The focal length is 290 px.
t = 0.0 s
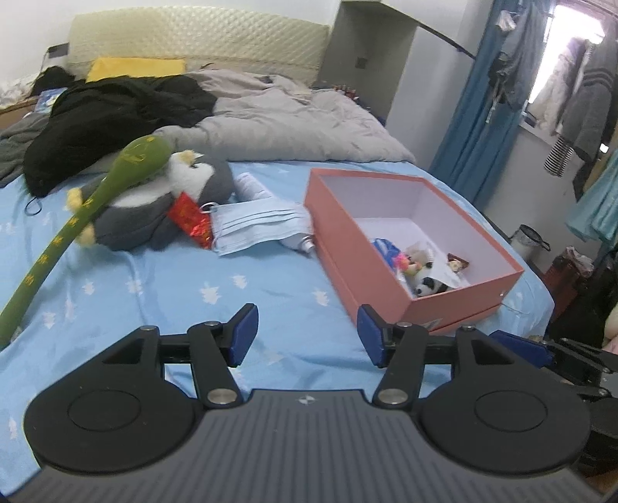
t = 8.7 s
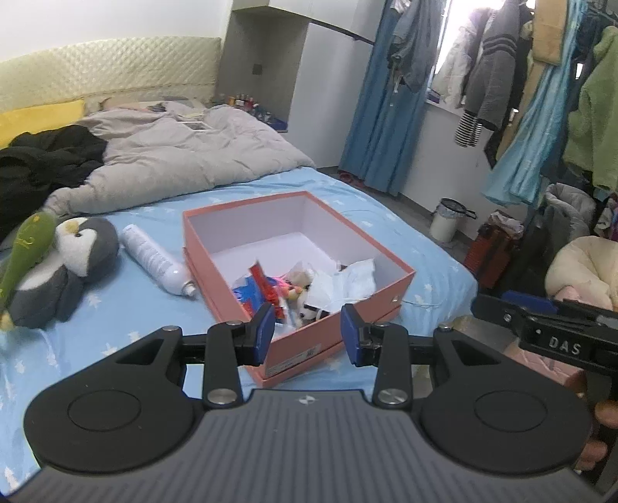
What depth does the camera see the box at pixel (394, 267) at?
51.6 centimeters
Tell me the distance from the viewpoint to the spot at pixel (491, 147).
109.2 centimeters
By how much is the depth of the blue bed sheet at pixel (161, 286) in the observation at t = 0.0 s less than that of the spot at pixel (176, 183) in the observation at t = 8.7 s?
34.1 centimeters
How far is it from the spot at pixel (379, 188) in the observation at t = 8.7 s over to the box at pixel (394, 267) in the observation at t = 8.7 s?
203.9 centimeters
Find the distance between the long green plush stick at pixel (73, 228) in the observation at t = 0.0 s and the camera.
31.2 centimeters
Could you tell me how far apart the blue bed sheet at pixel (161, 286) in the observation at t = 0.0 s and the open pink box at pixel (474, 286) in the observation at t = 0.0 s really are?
43.6 centimeters
